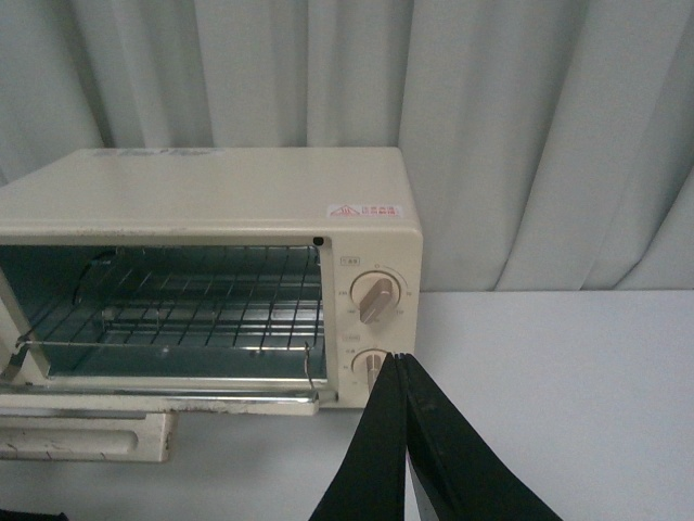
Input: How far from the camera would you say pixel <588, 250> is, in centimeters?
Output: 53.3 cm
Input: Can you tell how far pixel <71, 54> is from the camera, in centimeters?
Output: 43.1 cm
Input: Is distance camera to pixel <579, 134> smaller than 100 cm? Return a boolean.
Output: true
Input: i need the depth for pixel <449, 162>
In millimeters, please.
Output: 474 mm
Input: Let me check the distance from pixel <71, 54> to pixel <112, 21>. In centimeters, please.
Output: 6.8 cm
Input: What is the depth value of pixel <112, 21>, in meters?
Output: 0.401 m
